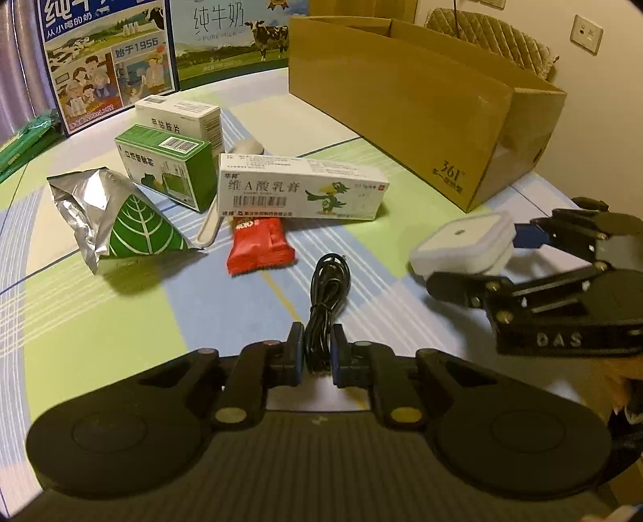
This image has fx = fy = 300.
(1) If a tool must reach the red packet at pixel column 260, row 245 from the side facing the foil leaf pouch, is that right or left, from the camera's view?
Solution: left
(2) Which is horizontally closer to the image's right edge, the red packet at pixel column 260, row 245 or the foil leaf pouch?
Solution: the red packet
